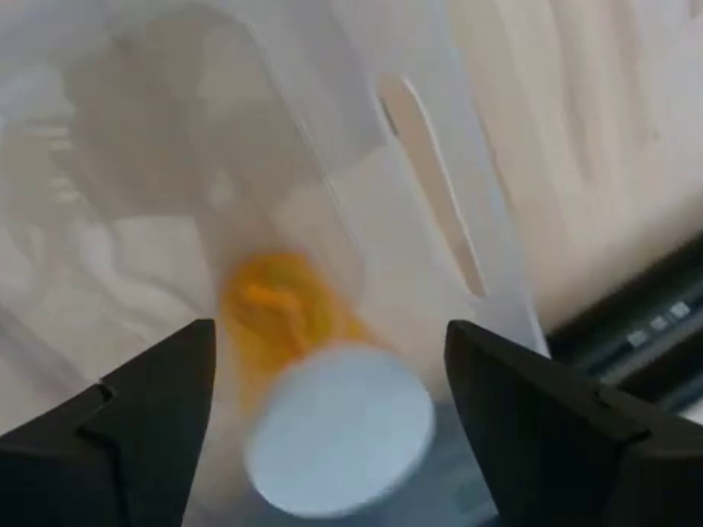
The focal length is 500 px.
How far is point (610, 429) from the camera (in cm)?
6.1
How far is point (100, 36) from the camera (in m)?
0.133
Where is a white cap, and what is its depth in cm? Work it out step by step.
Pixel: (343, 429)
Opposite edges: (269, 501), (405, 365)
Apparent span = sqrt((405 - 269)**2 + (501 - 365)**2) = 192 px
True span ~ 4.4 cm
Depth = focal length * true span / apparent span = 500 * 4.4 / 192 = 11.5 cm
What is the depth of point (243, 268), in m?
0.169
